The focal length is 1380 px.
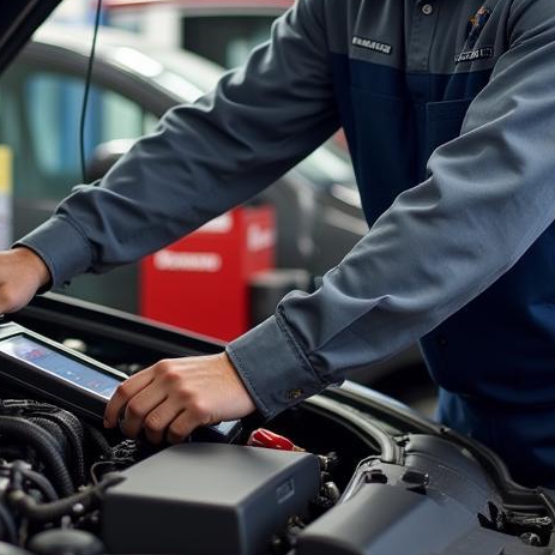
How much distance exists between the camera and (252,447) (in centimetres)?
158

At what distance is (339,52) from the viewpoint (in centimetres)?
210

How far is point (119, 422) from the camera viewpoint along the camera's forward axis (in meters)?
1.62

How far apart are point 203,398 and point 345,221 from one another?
2496 mm

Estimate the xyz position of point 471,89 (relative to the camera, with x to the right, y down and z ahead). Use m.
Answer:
(0.26, -0.25, 1.86)

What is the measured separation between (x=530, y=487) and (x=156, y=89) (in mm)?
2451

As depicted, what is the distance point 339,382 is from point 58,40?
8.35 feet

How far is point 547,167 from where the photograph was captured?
1.63 meters

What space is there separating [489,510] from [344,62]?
0.73 meters

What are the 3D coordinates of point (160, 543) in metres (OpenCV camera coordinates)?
(-0.11, 0.25, 1.33)

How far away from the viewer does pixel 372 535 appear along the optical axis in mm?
1346

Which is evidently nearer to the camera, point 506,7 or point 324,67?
point 506,7

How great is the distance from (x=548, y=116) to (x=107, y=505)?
701mm

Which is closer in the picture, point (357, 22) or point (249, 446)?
point (249, 446)

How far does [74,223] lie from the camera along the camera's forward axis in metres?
2.04

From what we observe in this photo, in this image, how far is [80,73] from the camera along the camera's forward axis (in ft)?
13.6

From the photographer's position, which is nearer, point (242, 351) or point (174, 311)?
point (242, 351)

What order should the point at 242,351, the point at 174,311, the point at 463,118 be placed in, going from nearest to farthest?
the point at 242,351
the point at 463,118
the point at 174,311

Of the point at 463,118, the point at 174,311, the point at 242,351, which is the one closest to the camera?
the point at 242,351

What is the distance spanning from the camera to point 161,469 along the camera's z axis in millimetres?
1439

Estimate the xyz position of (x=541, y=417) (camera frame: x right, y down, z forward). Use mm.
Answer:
(352, 186, 1914)

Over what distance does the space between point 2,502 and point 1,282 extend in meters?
0.57

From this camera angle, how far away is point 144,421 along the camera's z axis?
5.06ft
